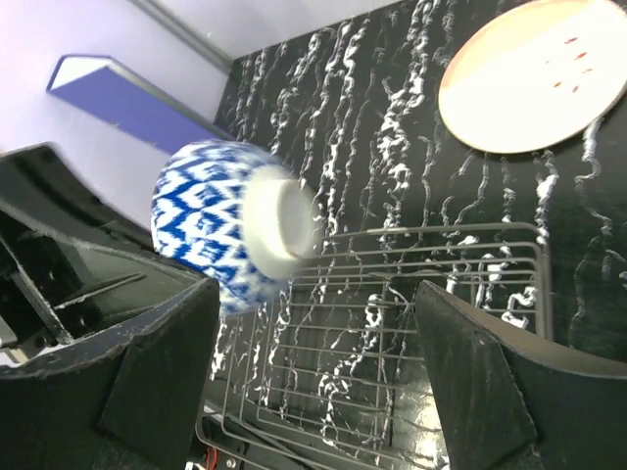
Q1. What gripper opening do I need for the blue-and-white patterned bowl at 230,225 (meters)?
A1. 0.095 m

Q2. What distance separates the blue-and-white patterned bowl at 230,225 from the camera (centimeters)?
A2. 19.7 cm

